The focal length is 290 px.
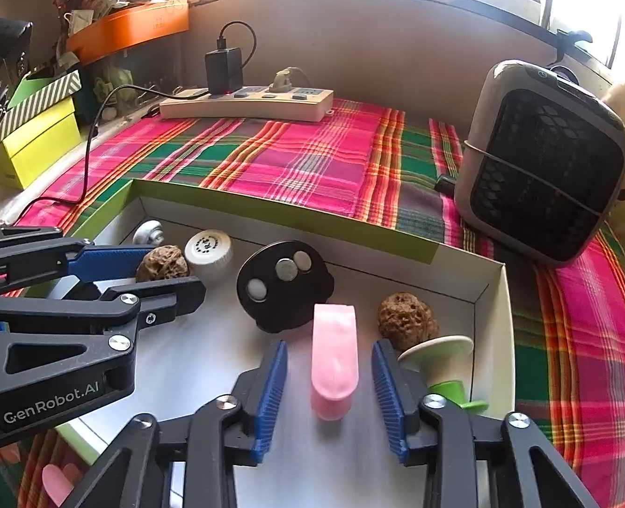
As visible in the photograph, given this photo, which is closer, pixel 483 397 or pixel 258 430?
pixel 258 430

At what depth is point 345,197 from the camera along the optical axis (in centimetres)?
21.5

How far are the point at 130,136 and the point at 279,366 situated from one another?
1.328 feet

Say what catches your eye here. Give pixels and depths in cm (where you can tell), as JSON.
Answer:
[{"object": "brown walnut", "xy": [162, 264], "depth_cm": 13.1}, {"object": "black charger", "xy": [224, 70], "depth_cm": 32.2}, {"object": "grey heater", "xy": [544, 162], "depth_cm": 12.8}, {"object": "white-green spool", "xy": [441, 359]}, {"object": "pink clip", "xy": [334, 359], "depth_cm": 10.3}, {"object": "white cap", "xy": [210, 247], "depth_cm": 14.8}]

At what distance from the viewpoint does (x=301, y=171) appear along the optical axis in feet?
0.782

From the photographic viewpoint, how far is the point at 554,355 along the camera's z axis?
122 mm

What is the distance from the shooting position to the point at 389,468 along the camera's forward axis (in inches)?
3.57

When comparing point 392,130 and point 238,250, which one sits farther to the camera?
point 392,130

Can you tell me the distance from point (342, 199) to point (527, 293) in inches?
5.98

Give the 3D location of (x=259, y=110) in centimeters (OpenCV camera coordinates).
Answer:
(-6.8, -18.2, 32.9)

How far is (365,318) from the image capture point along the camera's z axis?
0.141 metres

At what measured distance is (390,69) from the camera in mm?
387

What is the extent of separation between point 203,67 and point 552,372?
0.698m

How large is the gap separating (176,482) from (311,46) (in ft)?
1.840

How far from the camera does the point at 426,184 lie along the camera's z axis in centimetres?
23.5

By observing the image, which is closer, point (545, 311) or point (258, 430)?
point (258, 430)

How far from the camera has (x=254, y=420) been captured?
66mm

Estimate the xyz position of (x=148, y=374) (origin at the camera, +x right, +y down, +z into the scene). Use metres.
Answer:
(-0.082, 0.057, 0.117)
